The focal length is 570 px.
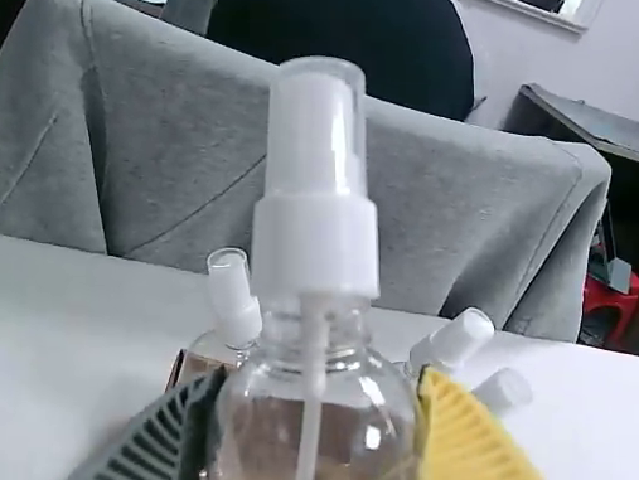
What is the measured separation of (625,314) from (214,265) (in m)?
1.51

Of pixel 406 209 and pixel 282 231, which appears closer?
pixel 282 231

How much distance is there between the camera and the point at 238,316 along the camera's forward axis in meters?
0.25

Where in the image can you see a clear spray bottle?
(311, 426)

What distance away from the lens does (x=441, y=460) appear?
0.308ft

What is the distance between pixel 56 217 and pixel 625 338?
153.8 centimetres

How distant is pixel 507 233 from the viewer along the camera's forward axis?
47.8 cm

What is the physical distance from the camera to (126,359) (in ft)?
1.26

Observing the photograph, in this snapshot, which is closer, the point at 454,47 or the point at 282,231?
the point at 282,231

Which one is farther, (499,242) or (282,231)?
(499,242)

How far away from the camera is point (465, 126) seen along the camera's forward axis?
0.43 metres

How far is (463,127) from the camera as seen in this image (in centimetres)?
42.6

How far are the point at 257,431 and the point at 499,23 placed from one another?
2.20 m

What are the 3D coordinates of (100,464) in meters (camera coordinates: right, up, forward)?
(-0.034, -0.035, 0.087)

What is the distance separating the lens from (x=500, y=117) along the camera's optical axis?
219.4cm

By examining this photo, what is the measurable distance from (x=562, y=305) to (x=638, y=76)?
1965 mm

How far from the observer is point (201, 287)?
0.48 metres

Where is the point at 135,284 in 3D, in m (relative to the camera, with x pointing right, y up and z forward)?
(-0.149, -0.036, 0.454)
